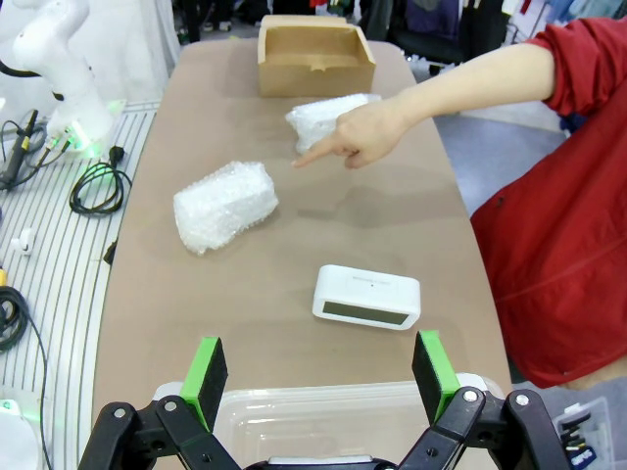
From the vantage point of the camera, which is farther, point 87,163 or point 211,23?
point 211,23

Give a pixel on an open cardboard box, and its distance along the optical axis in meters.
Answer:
(313,54), 0.816 meters

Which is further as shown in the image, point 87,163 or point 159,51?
point 159,51

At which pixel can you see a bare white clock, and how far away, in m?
[367,297], 0.428 m

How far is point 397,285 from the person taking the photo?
438 mm

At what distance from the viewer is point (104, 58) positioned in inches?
60.60

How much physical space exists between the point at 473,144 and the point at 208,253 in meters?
2.015

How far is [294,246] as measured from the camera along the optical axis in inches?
21.26

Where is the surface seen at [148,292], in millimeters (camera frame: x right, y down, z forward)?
(-243, 73, 483)

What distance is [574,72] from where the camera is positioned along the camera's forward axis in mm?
363

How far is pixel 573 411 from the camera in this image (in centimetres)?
112.9

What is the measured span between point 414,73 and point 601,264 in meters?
2.420

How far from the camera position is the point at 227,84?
0.744 meters

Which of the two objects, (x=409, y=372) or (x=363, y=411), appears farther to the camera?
(x=409, y=372)

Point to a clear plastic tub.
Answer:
[323,422]

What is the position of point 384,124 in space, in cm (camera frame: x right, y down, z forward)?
(9.0, -15.1, 43.2)

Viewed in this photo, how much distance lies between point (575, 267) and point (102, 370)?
0.702 meters

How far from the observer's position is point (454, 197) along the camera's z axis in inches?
24.12

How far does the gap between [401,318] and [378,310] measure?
0.119 ft

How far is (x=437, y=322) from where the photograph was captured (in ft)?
1.608
